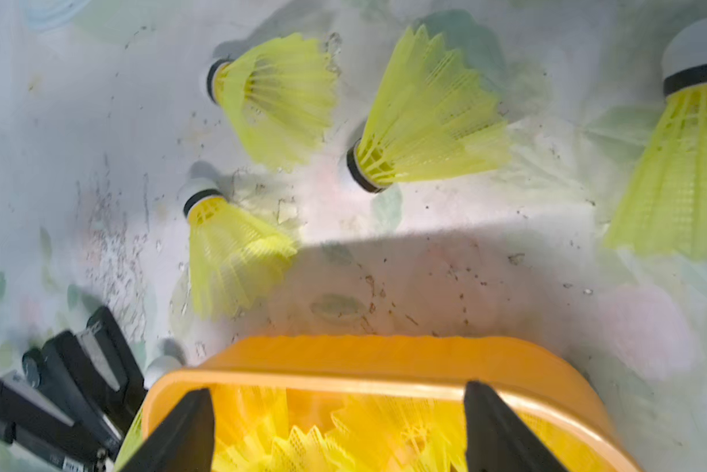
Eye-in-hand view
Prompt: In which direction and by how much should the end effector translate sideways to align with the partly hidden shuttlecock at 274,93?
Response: Estimate: 29 mm to the left.

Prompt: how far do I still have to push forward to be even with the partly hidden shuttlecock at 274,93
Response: Around 146 mm to go.

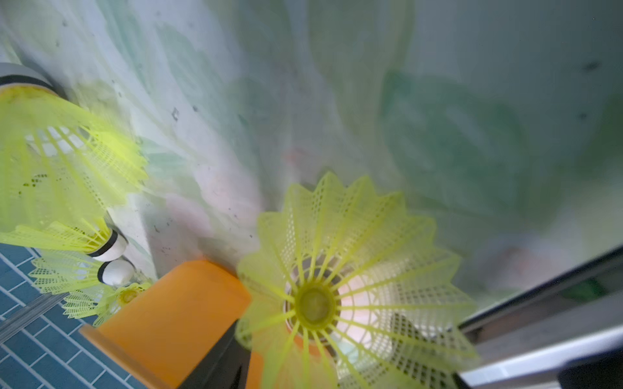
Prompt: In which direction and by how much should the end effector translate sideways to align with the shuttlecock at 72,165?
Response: Estimate: 137 mm to the left.

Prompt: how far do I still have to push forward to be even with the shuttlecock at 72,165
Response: Around 55 mm to go.

